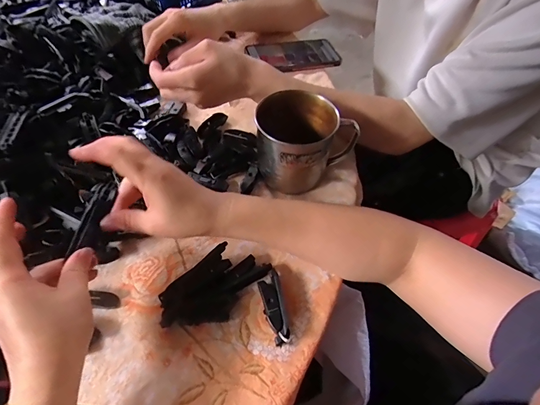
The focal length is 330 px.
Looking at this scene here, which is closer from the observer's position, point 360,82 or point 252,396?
point 252,396

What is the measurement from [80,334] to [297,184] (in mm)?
264

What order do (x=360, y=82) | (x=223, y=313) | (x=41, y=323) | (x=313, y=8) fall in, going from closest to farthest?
(x=41, y=323), (x=223, y=313), (x=313, y=8), (x=360, y=82)

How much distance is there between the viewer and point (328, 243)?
33.6cm

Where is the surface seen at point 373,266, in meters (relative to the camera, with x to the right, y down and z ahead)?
(0.109, 0.068, 0.345)

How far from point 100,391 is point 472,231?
902mm

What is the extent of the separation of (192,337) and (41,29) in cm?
47.8

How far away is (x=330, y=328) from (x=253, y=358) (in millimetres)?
282

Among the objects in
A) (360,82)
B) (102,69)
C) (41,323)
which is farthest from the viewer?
(360,82)

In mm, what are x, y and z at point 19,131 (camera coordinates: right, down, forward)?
(-268, -76, 351)

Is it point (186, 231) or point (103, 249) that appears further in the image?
point (103, 249)

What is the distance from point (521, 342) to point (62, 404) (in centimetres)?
33.6

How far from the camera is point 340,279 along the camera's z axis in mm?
356

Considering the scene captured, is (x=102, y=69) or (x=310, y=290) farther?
(x=102, y=69)

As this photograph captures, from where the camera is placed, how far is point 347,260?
343mm

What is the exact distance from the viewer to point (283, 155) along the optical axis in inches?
14.23

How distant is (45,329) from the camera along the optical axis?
0.23 m

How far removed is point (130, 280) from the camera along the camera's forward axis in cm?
34.5

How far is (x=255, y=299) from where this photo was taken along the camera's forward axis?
0.34 meters

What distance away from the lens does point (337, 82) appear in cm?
155.5

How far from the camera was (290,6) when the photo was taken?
0.56 metres

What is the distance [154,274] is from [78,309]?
104 mm

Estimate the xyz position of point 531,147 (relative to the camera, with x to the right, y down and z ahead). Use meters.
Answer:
(0.476, -0.100, 0.596)
